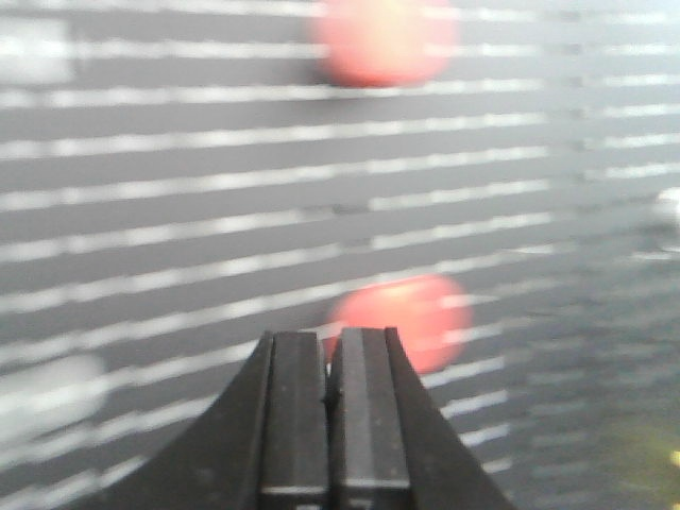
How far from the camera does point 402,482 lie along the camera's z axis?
0.229 feet

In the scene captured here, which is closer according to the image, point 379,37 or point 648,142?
point 379,37

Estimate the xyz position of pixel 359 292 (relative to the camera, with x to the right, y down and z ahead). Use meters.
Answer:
(0.011, 0.023, 0.198)

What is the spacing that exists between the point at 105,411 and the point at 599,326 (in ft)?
0.785

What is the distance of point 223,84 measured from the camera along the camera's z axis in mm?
190

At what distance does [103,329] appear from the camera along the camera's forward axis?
6.98 inches

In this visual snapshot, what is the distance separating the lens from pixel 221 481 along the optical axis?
6.4 cm

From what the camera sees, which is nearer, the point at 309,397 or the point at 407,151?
the point at 309,397

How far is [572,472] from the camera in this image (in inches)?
10.91

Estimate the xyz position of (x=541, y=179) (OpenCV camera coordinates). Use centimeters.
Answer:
(10.2, -2.6, 25.6)

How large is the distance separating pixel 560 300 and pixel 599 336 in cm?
3.6

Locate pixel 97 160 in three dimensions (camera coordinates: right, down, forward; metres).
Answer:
(-0.077, -0.024, 0.174)

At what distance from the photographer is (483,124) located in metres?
0.240

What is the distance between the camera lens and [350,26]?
0.610 feet

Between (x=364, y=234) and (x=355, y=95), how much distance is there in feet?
0.186

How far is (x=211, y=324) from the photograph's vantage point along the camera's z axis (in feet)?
0.629

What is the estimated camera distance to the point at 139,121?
0.179 m

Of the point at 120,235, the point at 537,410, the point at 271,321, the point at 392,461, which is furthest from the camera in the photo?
the point at 537,410

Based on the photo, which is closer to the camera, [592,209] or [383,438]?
[383,438]

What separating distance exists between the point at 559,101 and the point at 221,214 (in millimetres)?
176

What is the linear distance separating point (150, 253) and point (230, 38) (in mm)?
82

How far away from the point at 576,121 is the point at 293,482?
0.246m

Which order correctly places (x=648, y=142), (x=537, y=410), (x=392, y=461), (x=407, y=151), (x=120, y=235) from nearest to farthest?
1. (x=392, y=461)
2. (x=120, y=235)
3. (x=407, y=151)
4. (x=537, y=410)
5. (x=648, y=142)
